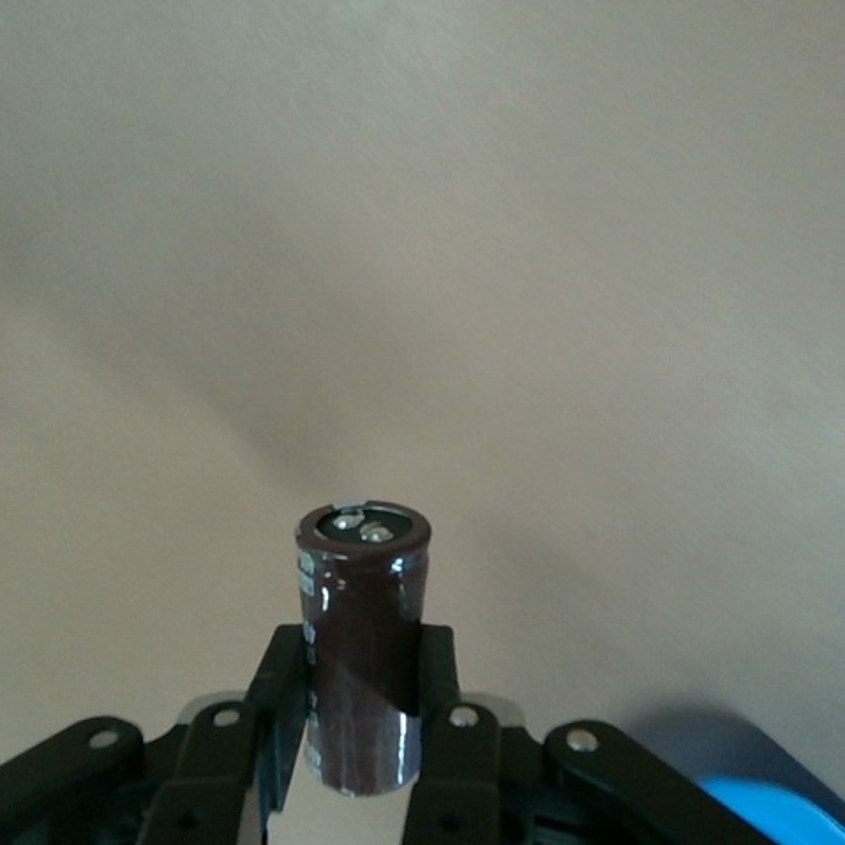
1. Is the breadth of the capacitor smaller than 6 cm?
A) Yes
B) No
A
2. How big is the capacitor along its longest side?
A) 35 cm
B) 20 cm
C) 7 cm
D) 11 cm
C
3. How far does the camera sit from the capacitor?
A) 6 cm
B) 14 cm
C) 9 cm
B
